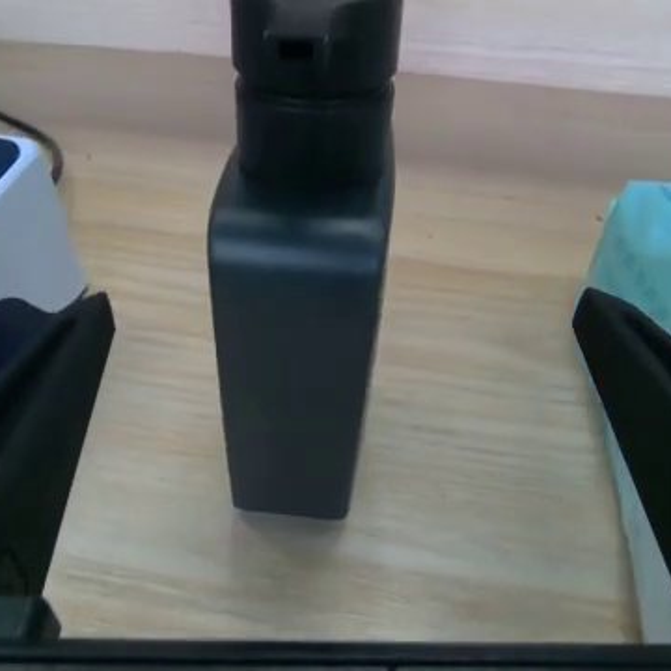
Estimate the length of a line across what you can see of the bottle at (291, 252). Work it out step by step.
Physical size ≈ 3.1 cm
Edge pixels: (208, 243), (384, 262)
Size in the image = √((384 − 208)² + (262 − 243)²) = 177 px
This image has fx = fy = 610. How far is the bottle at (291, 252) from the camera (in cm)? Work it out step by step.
Depth = focal length × physical size ÷ size in the image = 610 × 3.1 ÷ 177 = 10.7 cm
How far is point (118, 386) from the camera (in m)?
0.215
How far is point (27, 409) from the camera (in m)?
0.092
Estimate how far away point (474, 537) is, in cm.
17.5
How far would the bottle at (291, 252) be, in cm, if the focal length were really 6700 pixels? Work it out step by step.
Depth = focal length × physical size ÷ size in the image = 6700 × 3.1 ÷ 177 = 117.3 cm
